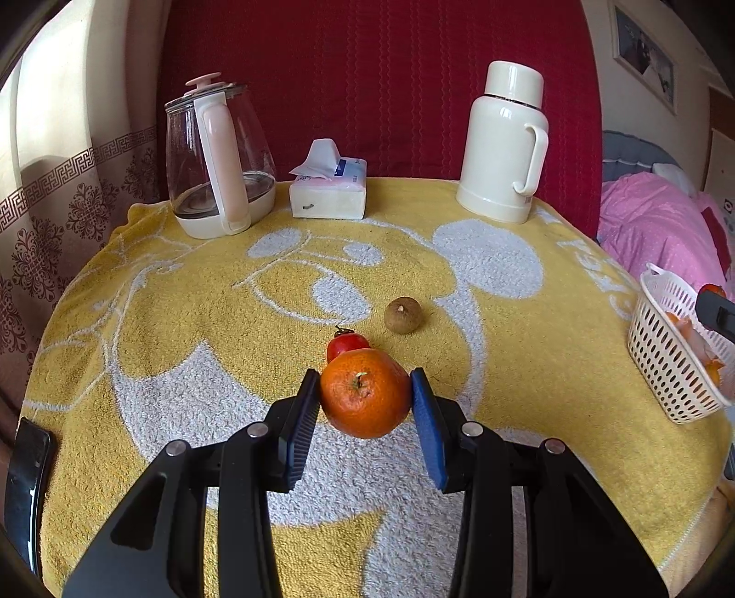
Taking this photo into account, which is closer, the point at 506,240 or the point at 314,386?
the point at 314,386

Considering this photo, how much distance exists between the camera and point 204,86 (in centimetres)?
21.8

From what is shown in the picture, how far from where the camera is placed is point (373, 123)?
0.726 metres

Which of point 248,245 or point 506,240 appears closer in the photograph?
point 248,245

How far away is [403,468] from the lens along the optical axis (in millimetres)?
131

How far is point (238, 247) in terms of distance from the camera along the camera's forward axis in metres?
0.286

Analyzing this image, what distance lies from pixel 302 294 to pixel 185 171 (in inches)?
8.81

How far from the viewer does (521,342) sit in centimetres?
19.8

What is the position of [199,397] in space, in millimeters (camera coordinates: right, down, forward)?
(-108, 62, 154)

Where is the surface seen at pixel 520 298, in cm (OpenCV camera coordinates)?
(14.7, -0.4, 23.7)

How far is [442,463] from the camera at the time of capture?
0.068 meters

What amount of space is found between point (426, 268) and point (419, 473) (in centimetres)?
18.1

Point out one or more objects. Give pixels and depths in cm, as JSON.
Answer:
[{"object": "firm mandarin", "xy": [365, 398], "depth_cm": 10.0}]

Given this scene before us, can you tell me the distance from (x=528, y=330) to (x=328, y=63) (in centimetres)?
88.0

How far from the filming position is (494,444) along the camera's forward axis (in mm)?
68

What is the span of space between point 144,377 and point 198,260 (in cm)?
15.0

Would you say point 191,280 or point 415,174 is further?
point 415,174

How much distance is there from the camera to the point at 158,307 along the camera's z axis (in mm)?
208
